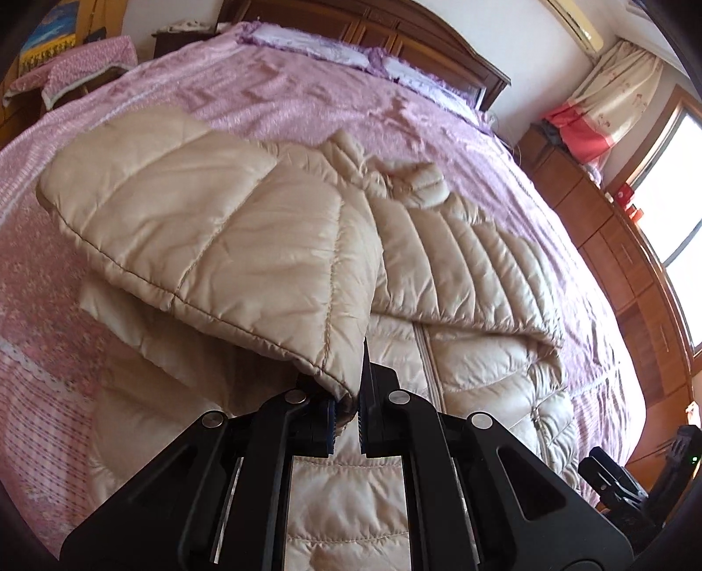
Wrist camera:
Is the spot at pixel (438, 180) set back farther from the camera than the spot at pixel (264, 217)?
Yep.
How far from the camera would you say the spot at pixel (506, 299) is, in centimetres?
About 23.4 centimeters.
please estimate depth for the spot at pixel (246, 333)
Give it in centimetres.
About 7.4 centimeters.
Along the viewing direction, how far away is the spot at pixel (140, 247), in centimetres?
About 7.8 centimeters.
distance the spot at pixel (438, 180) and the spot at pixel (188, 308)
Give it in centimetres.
About 34.6 centimeters.
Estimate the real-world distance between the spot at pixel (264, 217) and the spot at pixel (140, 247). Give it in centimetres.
About 5.5 centimeters.
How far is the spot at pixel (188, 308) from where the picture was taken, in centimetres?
About 7.3 centimeters.
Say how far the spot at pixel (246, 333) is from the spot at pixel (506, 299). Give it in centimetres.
About 24.6 centimeters.
